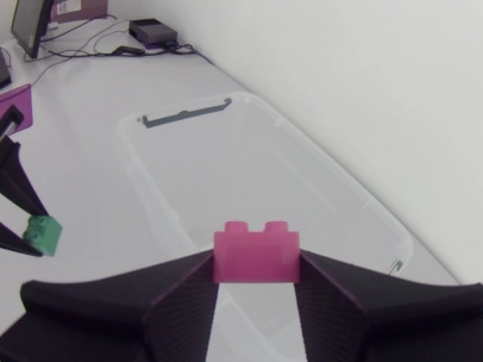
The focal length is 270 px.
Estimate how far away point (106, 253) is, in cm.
32.2
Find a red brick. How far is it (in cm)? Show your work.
Position in the image: (256, 248)
Edges: (213, 252), (299, 252)
Apparent span = 299 - 213 = 86 px
True span ≈ 3.2 cm
Distance from the camera = focal length × true span / apparent span = 270 × 3.2 / 86 = 10.0 cm
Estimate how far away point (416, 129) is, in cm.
43.5
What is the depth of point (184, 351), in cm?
6.0
